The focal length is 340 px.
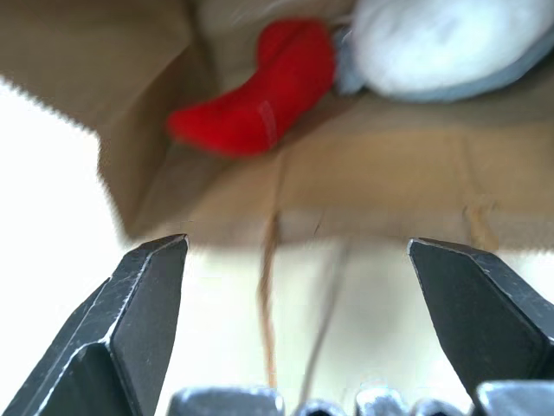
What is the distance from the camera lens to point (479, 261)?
7.4 cm

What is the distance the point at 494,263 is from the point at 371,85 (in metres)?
0.13

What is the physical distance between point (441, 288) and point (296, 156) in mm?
97

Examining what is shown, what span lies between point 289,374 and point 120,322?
0.10m

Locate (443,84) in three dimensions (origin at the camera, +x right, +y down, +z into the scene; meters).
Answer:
(0.079, -0.057, 0.157)

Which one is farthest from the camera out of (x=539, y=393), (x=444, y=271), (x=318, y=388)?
(x=318, y=388)

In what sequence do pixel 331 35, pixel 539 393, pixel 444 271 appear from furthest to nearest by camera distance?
pixel 331 35 > pixel 444 271 > pixel 539 393

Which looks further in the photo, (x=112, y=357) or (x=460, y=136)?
(x=460, y=136)

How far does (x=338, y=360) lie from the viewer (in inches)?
5.15

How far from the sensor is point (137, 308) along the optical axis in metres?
0.06

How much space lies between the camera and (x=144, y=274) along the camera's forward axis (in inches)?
2.74

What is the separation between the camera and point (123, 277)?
0.225 feet

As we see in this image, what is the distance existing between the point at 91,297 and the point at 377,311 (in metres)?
0.10

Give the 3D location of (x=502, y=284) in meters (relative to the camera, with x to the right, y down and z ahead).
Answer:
(0.046, 0.015, 0.067)

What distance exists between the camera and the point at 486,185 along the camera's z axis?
126 millimetres

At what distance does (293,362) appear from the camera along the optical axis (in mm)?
137

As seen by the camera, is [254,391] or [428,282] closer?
[254,391]

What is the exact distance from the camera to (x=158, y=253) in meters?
0.08

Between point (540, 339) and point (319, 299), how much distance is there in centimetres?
9.0

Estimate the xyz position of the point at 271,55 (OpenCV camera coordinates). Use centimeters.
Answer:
(-0.1, -7.5, 16.7)

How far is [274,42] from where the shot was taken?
0.17 m
